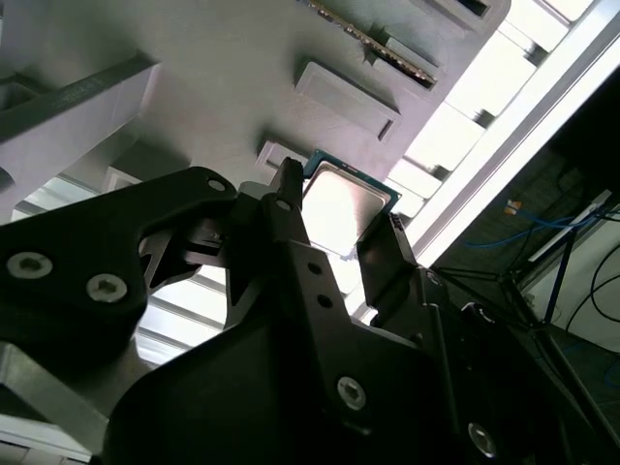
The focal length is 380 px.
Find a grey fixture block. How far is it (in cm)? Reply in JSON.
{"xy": [320, 84], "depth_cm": 19.7}
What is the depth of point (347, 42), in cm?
19.5
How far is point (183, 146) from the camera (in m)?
0.227
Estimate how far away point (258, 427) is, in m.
0.060
